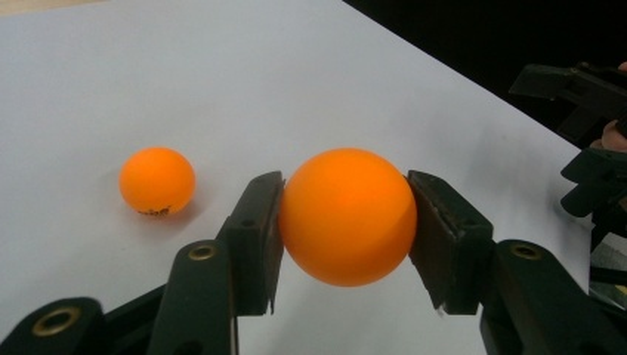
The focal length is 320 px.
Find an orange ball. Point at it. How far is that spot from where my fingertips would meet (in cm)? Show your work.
Where the fingertips would meet: pixel (341, 198), depth ≈ 11.4 cm
Orange ball: pixel (349, 210), depth ≈ 7.0 cm
Forward = object depth - fingertip depth = 7.0 - 11.4 = -4.4 cm
Right of the fingertips ≈ -0.2 cm
Down from the fingertips ≈ 0.0 cm
Distance = sqrt(forward^2 + right^2 + down^2) = sqrt((-4.4)^2 + (-0.2)^2 + 0.0^2) = 4.4 cm
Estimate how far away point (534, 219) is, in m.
0.30
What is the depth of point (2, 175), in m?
0.18
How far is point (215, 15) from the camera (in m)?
0.35
